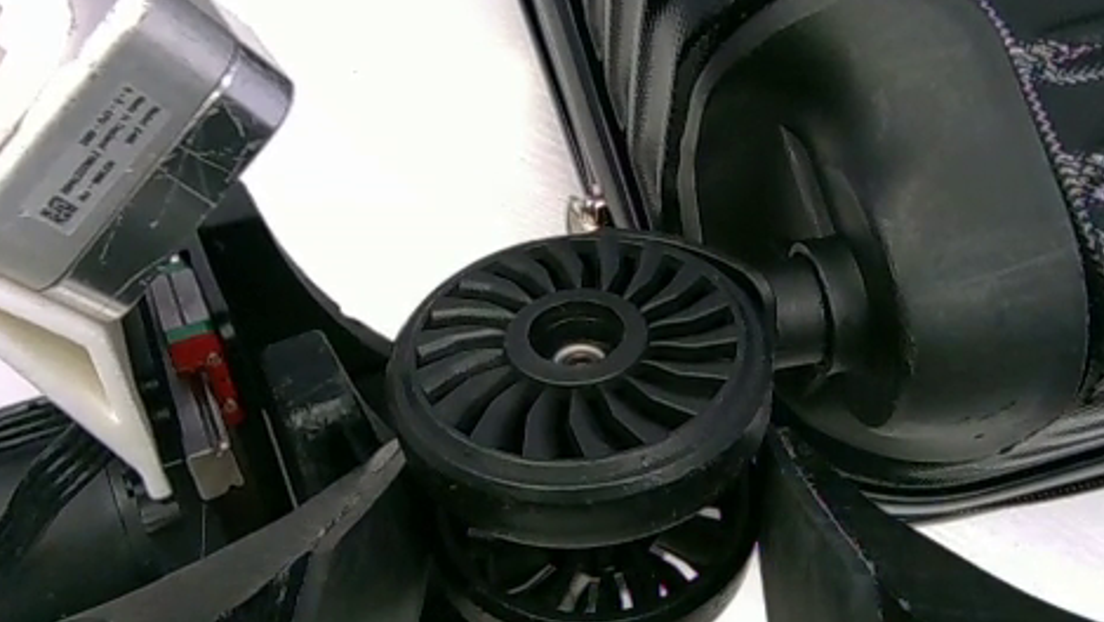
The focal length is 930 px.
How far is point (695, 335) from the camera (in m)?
0.135
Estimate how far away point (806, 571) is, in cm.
10.9
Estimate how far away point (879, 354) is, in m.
0.209
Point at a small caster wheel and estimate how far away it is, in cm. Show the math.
Position in the image: (580, 385)
Edges: (395, 421), (771, 362)
Apparent span = √((771 − 395)² + (421 − 362)²) = 381 px
Physical span ≈ 5.3 cm
Depth = focal length × physical span / apparent span = 930 × 5.3 / 381 = 12.9 cm
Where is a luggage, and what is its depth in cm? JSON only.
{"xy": [992, 36], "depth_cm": 19.2}
